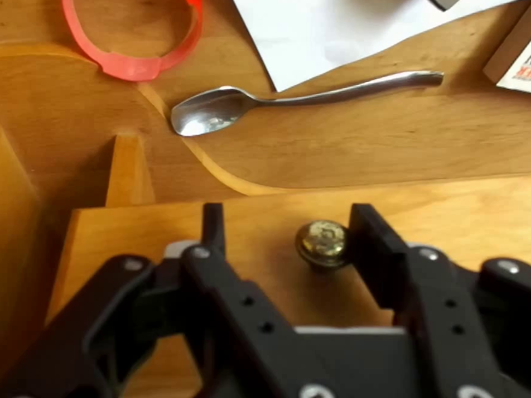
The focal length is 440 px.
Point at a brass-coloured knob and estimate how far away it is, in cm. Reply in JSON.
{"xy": [321, 241], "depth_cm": 16.2}
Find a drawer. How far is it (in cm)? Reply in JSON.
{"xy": [453, 223], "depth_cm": 17.7}
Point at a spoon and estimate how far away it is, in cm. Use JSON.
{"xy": [211, 112], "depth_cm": 34.5}
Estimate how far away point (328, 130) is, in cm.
37.3
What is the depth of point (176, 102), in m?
0.34
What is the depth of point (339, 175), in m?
0.42
